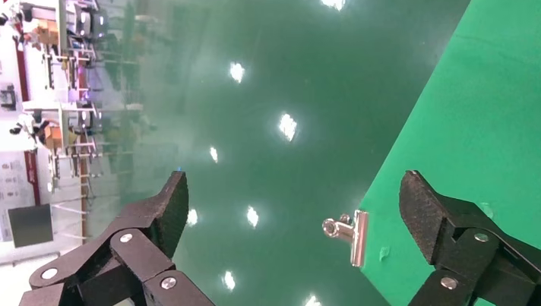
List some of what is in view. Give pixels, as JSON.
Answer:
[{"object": "metal clip", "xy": [351, 234]}]

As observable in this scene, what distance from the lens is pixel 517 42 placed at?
28.0 centimetres

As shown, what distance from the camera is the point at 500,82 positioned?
292 mm

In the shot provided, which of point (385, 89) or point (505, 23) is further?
point (385, 89)

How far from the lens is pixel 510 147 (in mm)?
290

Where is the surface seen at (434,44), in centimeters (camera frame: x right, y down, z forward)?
(17.1, -11.3, 34.5)

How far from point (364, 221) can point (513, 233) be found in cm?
16.1

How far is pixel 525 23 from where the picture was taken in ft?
0.901

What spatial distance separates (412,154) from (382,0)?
18.6 centimetres

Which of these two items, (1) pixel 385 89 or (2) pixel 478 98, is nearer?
(2) pixel 478 98

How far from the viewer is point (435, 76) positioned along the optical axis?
33.7cm

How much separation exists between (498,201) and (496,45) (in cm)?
14.1

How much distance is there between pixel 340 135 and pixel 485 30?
0.212 meters

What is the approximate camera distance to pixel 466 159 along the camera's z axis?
32.1 cm

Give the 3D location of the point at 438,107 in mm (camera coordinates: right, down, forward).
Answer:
(173, -47, 338)

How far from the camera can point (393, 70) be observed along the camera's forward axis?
388mm

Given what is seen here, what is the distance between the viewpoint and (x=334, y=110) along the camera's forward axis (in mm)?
473

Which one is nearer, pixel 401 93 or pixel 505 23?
pixel 505 23
